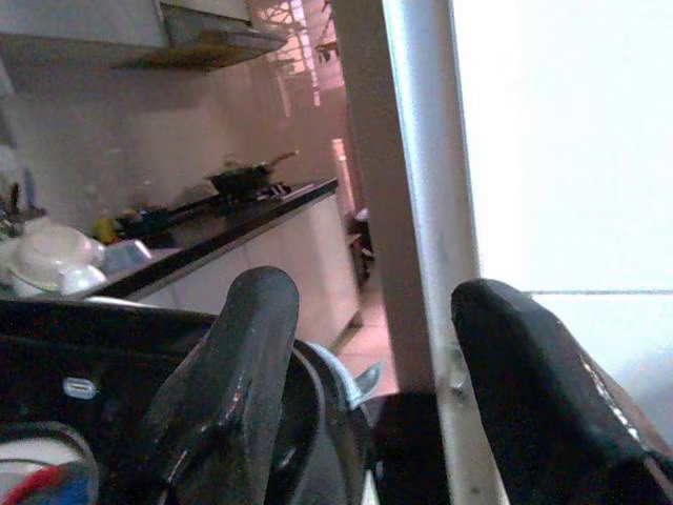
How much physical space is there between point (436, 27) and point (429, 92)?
3.8 centimetres

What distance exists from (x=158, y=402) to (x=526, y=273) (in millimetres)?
295

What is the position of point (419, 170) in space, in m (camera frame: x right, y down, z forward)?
(0.055, -0.058, 0.301)

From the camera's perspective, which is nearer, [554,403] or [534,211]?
[554,403]

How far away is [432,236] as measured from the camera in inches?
12.34

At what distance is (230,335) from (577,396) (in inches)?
2.15

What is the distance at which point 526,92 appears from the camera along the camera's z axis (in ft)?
0.882

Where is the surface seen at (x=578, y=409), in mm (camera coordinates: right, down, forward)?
(34, 22, 61)

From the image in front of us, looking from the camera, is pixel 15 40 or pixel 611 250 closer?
pixel 611 250

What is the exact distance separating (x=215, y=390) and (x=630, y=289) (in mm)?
314

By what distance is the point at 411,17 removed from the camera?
0.272 metres

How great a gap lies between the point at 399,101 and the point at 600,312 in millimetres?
207

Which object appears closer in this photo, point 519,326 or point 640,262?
point 519,326

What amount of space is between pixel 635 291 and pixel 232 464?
0.314 metres

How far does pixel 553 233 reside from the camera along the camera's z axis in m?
0.294

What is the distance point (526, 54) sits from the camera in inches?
10.31

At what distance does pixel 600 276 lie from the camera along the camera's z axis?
0.963 ft

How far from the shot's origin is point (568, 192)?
0.281 meters

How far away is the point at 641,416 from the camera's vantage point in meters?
0.061

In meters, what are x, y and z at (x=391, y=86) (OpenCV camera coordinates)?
(0.037, -0.122, 0.313)

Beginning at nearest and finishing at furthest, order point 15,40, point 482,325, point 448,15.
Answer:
point 482,325, point 448,15, point 15,40

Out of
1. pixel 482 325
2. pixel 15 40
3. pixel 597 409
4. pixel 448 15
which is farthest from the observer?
pixel 15 40

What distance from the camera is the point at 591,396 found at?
6.2 cm
